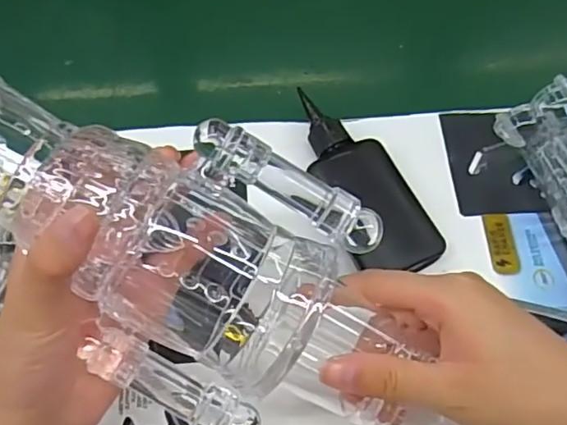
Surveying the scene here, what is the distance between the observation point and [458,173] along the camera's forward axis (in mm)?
387

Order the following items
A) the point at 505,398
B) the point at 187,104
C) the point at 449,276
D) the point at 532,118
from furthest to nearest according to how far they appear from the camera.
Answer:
the point at 187,104 > the point at 532,118 > the point at 449,276 > the point at 505,398

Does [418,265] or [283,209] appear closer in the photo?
[283,209]

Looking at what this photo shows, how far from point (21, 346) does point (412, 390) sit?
0.532ft

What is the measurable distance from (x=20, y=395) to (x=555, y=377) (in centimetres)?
21.9

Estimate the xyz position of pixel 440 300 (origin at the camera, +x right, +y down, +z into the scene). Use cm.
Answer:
(7.0, 3.9, 25.8)

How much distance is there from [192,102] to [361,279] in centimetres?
64.3

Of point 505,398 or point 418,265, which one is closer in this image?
point 505,398

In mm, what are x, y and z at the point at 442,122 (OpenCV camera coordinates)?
(112, -64, 400)

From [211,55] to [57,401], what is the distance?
0.664 m

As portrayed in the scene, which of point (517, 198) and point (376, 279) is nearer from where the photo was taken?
point (376, 279)

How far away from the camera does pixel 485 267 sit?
360mm

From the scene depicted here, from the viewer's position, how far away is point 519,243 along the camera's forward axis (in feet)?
1.206

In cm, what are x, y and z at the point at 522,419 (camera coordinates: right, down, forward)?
(9.5, 8.2, 23.1)

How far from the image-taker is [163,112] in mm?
861

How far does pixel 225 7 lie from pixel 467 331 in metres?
0.672

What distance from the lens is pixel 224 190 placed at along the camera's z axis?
260 millimetres

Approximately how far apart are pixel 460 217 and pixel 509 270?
0.044 m

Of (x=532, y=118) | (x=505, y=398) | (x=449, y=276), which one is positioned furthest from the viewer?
(x=532, y=118)

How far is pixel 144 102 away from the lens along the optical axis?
2.774 feet

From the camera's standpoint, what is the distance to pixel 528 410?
0.231 m

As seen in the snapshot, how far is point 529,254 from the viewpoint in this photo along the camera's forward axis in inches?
14.38

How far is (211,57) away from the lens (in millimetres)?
836
